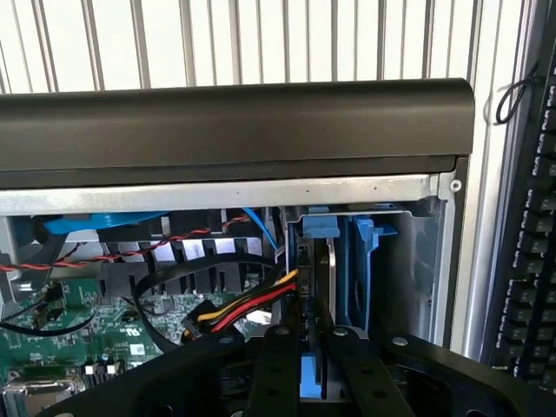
[request] what is distance between pixel (94, 128) and the disk @ (317, 229)
Reply in plain English.
[reply] Roughly 10.2 centimeters in a straight line.
[request] Compare pixel (81, 188) with pixel (520, 59): which one is closer to the camera? Reply in plain English.
[reply] That's pixel (81, 188).
[request] Report the depth value at the disk @ (317, 229). Reply in plain English.
[reply] 15.6 centimeters, roughly.
